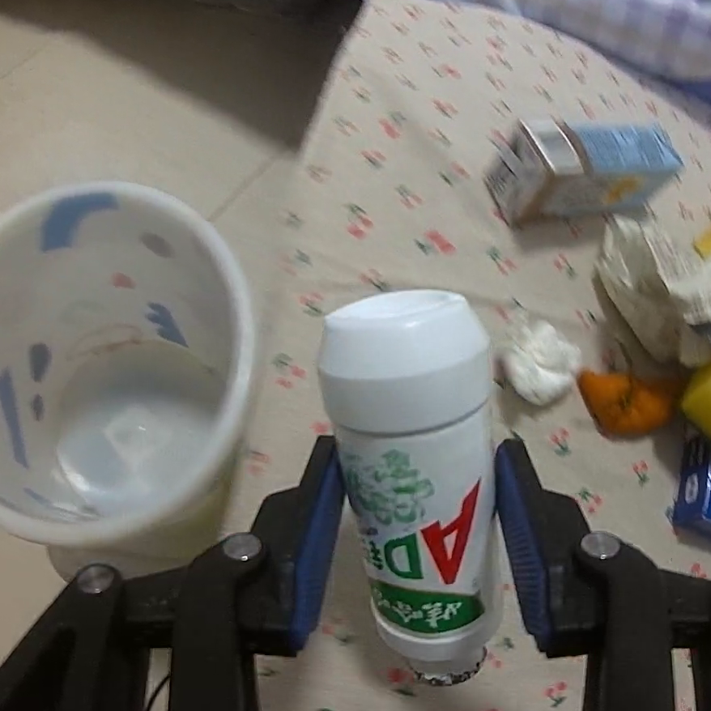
- To put a marker next to the orange peel on the side nearest the white AD bottle at (410, 452), should it go on the left or right of the orange peel in the photo? Return JSON.
- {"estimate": "left"}
- Moving the white AD bottle at (410, 452) only sideways to close the gap with the tissue, does it go left or right? Return JSON.
- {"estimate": "right"}
- In a re-render with exponential distance fog, which would show weaker contrast, the white AD bottle at (410, 452) or the tissue? Return JSON.
- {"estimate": "the tissue"}
